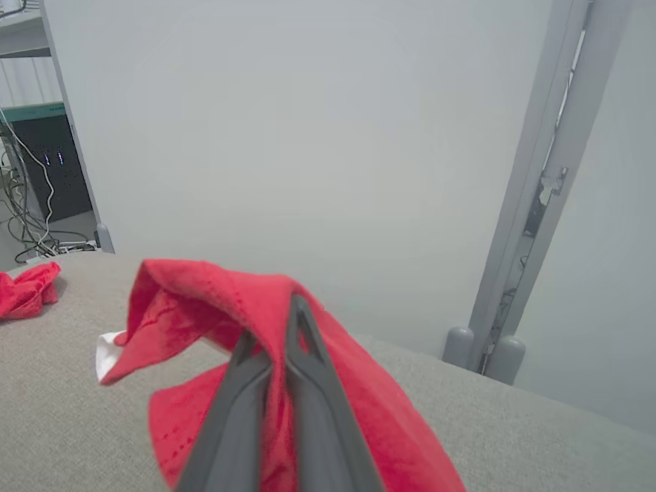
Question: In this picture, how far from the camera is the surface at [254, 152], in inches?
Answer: Looks like 26.8 in.

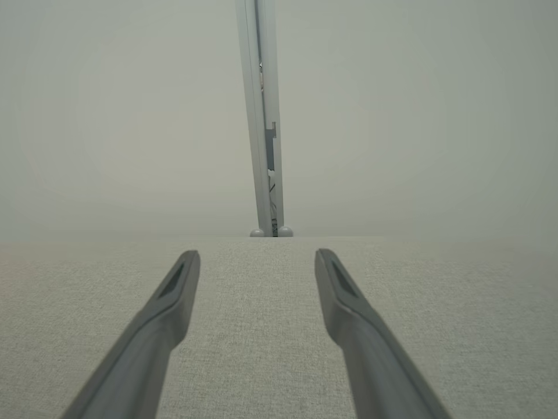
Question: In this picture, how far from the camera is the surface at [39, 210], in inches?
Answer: Looks like 30.5 in.

